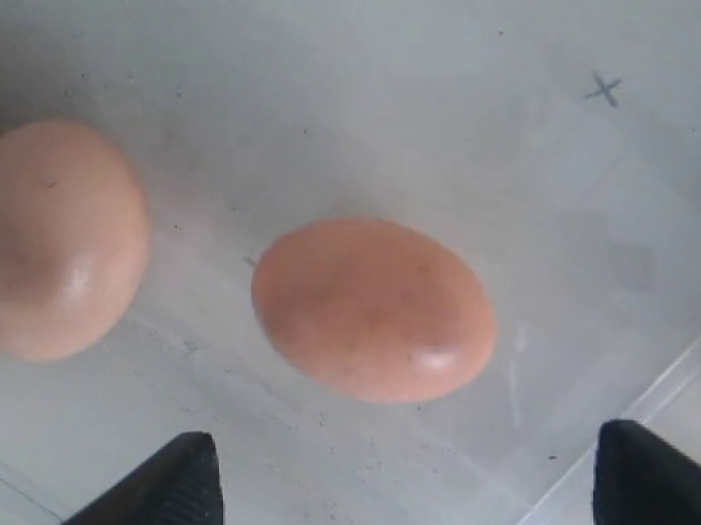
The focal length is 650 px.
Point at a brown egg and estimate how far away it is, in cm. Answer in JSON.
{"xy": [61, 224], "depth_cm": 14.3}
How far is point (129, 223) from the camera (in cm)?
15.5
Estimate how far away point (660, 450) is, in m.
0.10
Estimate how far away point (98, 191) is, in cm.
14.9
